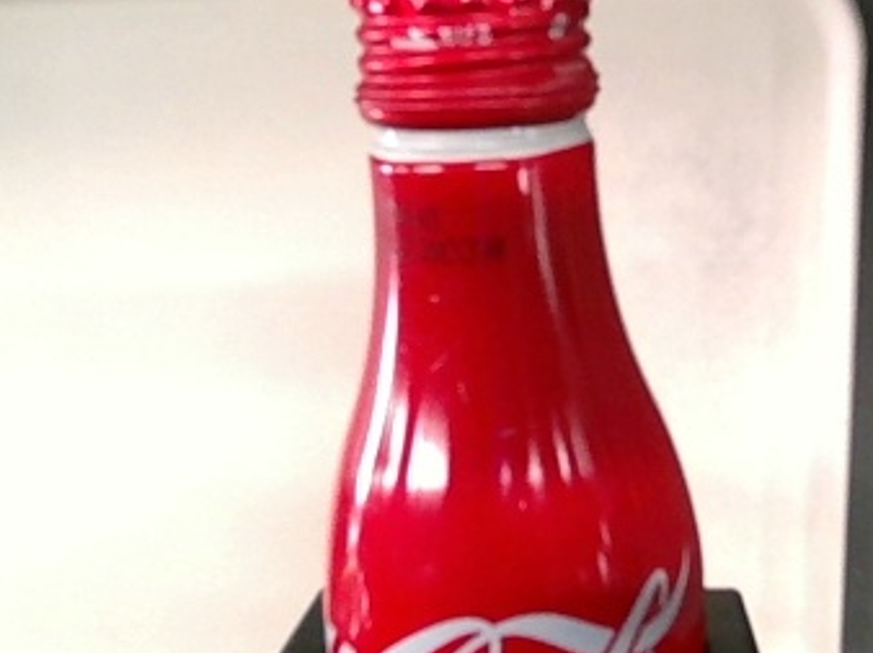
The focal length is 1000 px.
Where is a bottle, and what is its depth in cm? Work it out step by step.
Position in the image: (512, 597)
Opposite edges: (349, 436), (667, 436)
Apparent span = 667 - 349 = 318 px
True span ≈ 3.6 cm
Distance from the camera = focal length * true span / apparent span = 1000 * 3.6 / 318 = 11.3 cm
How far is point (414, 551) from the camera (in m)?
0.11
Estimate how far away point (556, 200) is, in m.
0.10
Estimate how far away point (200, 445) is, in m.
0.35
